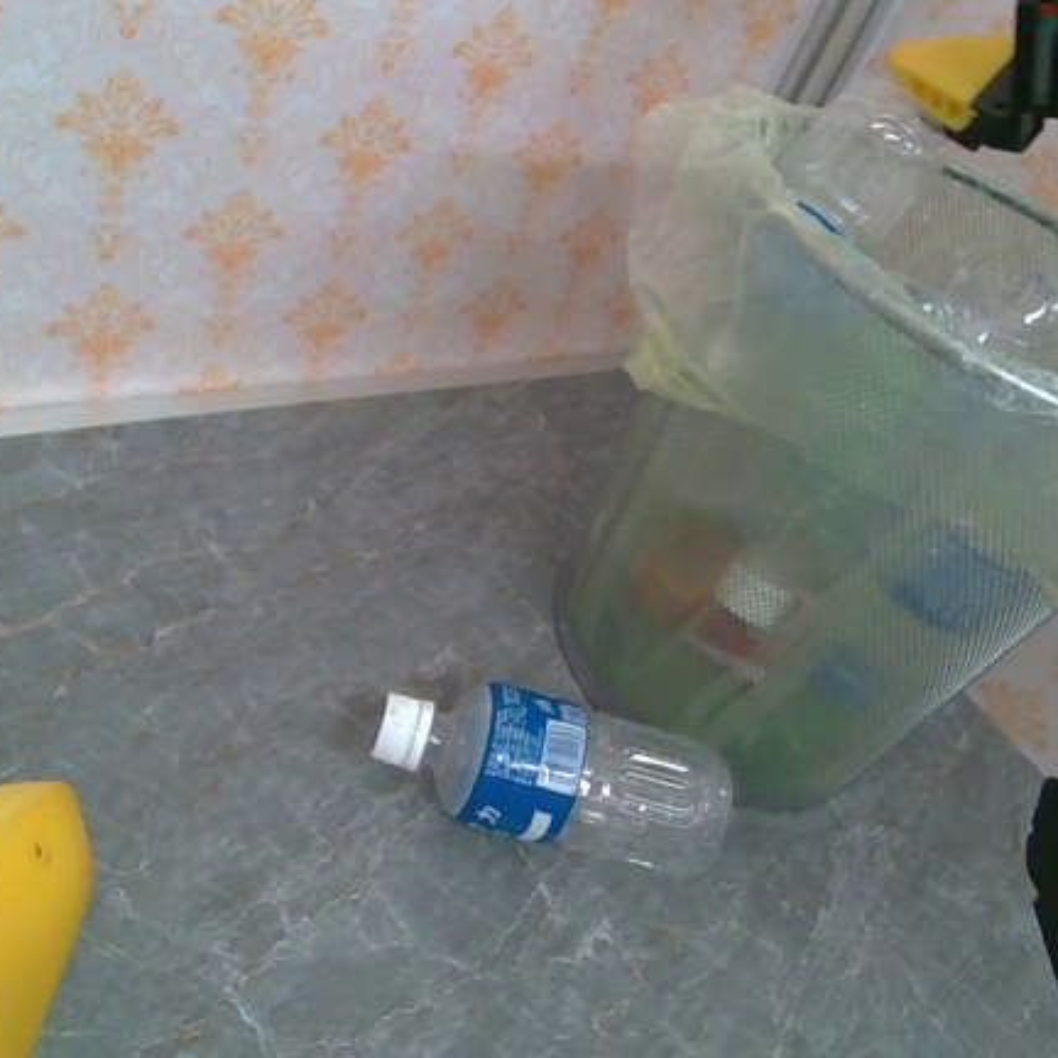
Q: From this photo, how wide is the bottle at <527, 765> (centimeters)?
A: 6.1 cm
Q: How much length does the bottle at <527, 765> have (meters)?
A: 0.158 m
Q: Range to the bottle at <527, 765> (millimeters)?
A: 409 mm
